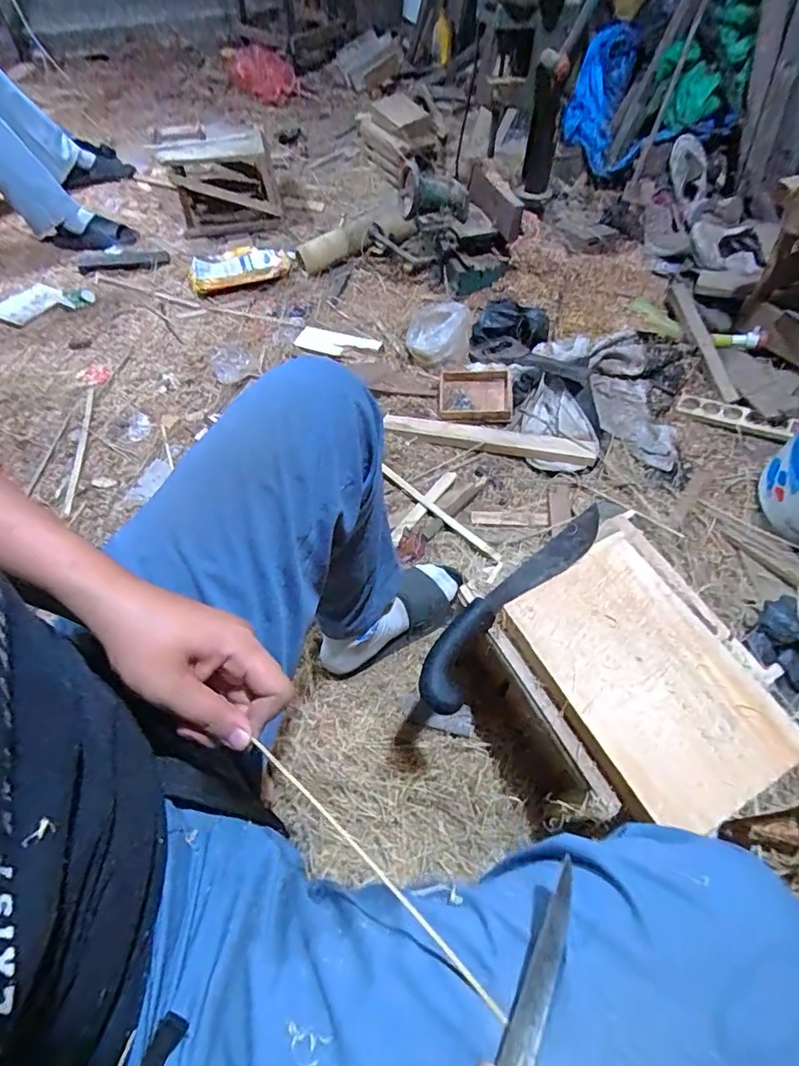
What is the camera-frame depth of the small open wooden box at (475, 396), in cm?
115.4
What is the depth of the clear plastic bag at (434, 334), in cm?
125.3
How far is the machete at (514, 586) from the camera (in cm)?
64.4
